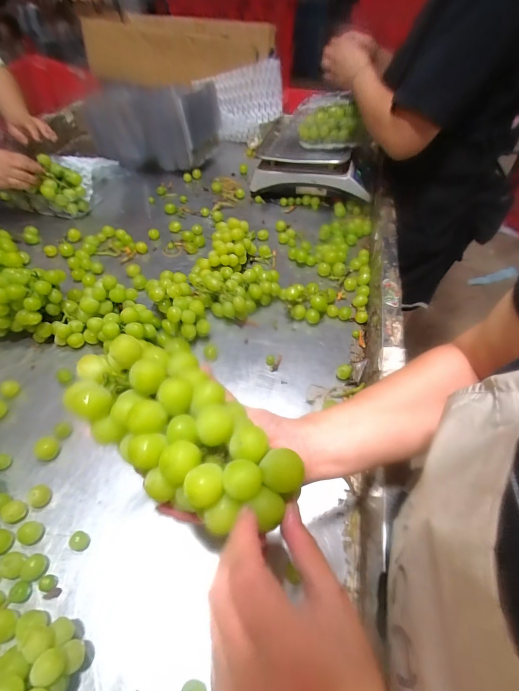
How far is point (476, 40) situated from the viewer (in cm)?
51.3

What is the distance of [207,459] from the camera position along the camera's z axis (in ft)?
0.75

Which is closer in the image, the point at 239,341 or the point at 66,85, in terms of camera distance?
the point at 239,341

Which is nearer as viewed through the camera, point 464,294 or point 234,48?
point 234,48

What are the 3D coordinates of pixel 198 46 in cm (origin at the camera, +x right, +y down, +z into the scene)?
(-18.2, -90.0, 97.6)

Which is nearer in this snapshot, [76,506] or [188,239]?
[76,506]

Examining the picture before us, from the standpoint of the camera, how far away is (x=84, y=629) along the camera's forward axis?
332 mm

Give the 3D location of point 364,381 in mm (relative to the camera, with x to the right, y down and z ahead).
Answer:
(166, 56, 514)

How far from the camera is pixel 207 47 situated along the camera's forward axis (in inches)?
38.12

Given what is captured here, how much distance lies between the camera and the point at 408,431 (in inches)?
10.93

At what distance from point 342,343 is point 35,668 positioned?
21.07 inches

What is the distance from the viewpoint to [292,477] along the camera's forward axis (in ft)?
0.66

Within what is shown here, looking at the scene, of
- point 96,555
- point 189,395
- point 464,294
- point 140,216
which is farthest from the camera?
point 464,294

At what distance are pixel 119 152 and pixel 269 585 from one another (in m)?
1.36

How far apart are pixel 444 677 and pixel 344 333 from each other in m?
0.50

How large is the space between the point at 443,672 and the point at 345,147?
0.95 meters

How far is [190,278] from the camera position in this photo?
0.64 metres

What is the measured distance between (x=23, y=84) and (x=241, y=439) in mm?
2053

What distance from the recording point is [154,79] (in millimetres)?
1104

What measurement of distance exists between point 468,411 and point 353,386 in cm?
33.9

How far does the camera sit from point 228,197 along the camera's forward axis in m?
0.85

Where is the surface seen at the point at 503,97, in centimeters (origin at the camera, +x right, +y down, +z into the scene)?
(43.3, -44.0, 57.7)

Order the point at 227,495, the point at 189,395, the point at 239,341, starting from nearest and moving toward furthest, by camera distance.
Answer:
the point at 227,495 → the point at 189,395 → the point at 239,341
